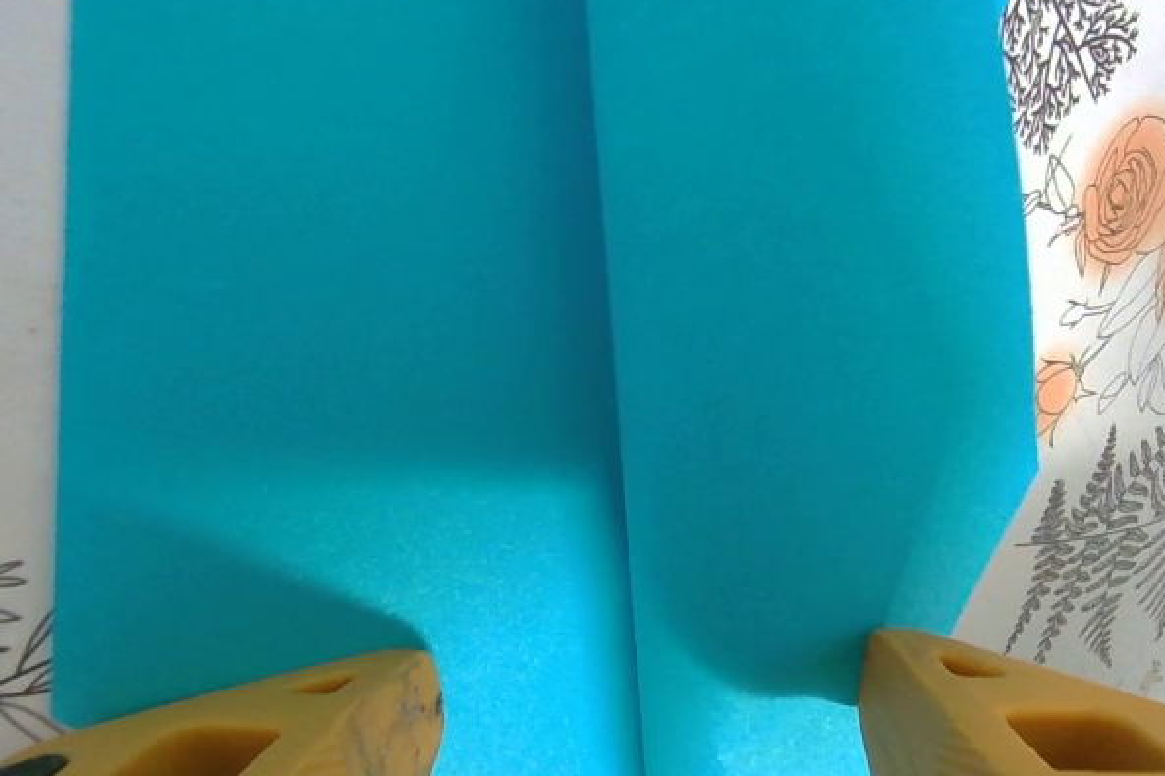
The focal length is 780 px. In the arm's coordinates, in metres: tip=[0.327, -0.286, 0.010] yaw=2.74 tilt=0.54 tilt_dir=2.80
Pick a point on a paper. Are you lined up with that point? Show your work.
Paper: at (494, 266)
Where the gripper would land: (609, 638)
Gap right in the image: about -0.010 m
Gap up in the image: about 0.048 m
Image right, in the arm's axes = (cos(yaw), sin(yaw)) = (cos(2.74), sin(2.74)) = (-0.920, 0.391)
Image up, in the arm's axes = (-sin(yaw), cos(yaw)) = (-0.391, -0.920)
Move = gap right * image right + gap up * image up = -0.010 * (-0.920, 0.391) + 0.048 * (-0.391, -0.920) = (-0.010, -0.048) m
New position = tip + move = (0.327, -0.286) + (-0.010, -0.048) = (0.317, -0.334) m
Distance to move = sqrt((-0.010)^2 + (-0.048)^2) = 0.049 m
Lined up (within 0.02 m)? 0.049 >= 0.02, so no
